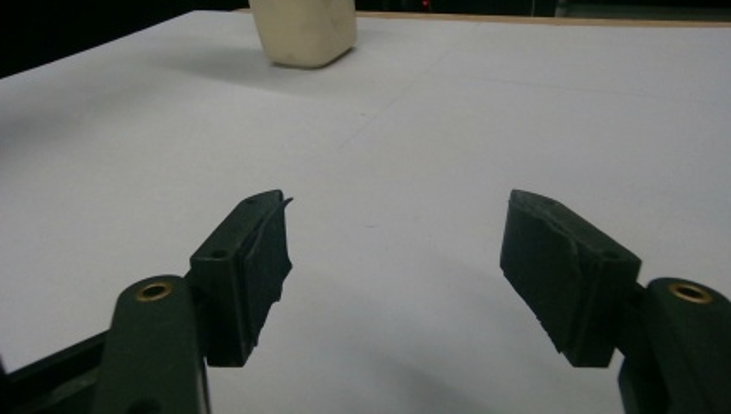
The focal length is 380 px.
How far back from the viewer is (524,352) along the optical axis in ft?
0.434

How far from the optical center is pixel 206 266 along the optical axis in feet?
0.223

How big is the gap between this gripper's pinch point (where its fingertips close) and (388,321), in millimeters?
52

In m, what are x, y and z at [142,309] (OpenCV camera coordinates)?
(-0.037, 0.017, 0.062)

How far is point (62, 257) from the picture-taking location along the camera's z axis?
7.77 inches

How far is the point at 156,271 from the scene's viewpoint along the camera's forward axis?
18.2cm

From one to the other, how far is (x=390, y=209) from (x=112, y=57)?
0.482 metres

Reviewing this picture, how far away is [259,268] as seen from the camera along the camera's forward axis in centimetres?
7.9

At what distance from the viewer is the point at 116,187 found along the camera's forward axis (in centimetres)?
24.5

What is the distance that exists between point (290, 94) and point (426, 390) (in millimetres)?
270

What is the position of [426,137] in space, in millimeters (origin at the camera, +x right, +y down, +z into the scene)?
(40, -45, 245)

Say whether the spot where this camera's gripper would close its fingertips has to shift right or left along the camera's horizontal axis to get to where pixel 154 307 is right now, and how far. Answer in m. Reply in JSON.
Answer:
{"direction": "left", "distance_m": 0.044}

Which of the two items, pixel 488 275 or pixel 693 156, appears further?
pixel 693 156

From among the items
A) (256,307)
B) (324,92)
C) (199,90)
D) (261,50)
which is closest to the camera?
(256,307)

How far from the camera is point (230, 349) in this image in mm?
73

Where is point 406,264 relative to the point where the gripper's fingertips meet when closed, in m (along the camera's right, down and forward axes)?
(0.009, 0.019, 0.055)

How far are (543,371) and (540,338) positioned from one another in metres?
0.012

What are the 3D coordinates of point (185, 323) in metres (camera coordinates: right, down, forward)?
(-0.028, 0.018, 0.058)

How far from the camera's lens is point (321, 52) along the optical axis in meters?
0.350

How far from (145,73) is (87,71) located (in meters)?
0.093

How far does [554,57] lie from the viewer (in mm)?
318

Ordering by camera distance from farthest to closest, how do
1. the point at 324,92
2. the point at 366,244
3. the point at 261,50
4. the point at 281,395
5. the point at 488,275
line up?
the point at 261,50 > the point at 324,92 > the point at 366,244 > the point at 488,275 > the point at 281,395

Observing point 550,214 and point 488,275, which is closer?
point 550,214

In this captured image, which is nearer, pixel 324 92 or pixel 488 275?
pixel 488 275

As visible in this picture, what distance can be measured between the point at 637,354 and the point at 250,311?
71 millimetres

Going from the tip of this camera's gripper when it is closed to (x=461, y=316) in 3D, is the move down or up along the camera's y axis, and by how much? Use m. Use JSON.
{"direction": "down", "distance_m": 0.036}

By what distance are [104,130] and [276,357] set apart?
11.07 inches
